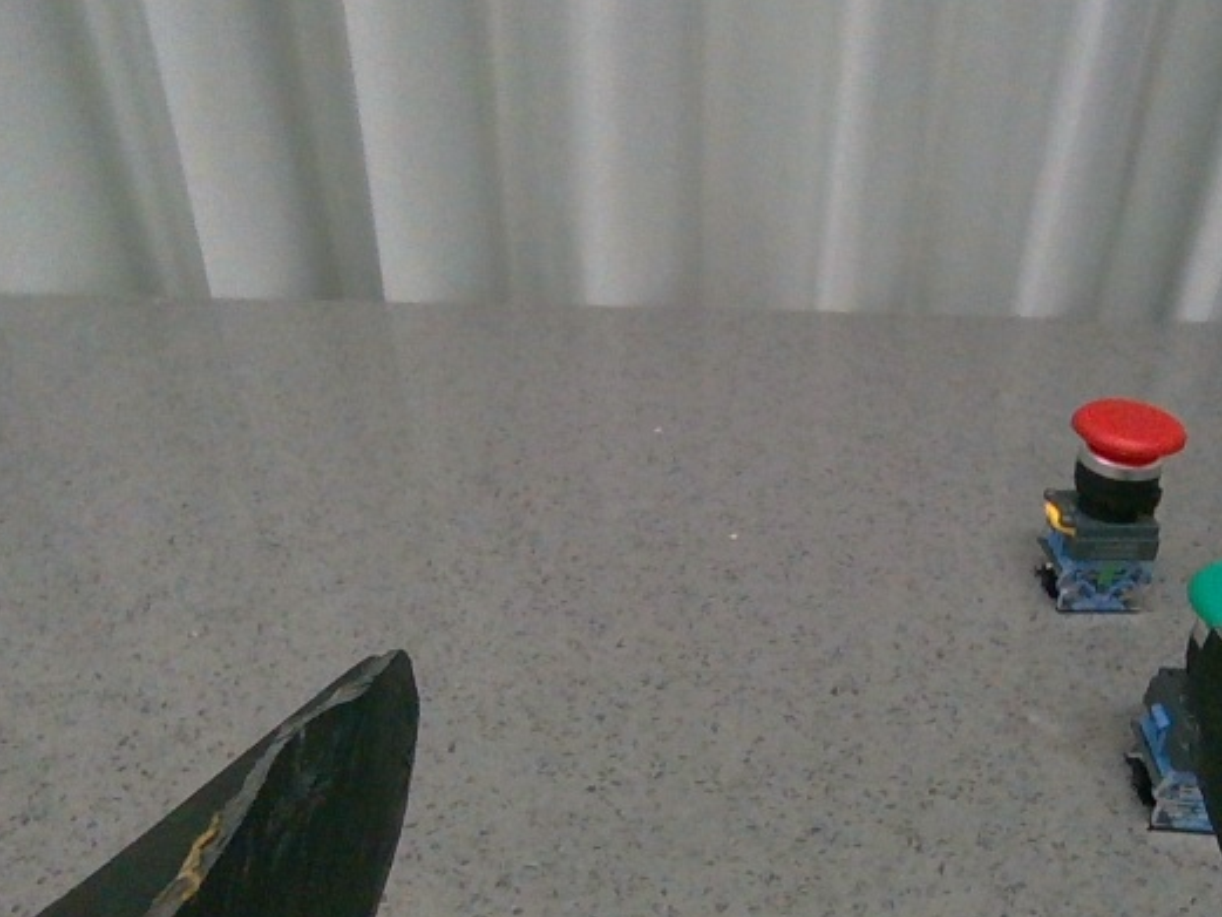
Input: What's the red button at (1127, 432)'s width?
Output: Approximately 3.7 centimetres
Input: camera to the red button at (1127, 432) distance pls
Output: Approximately 32.6 centimetres
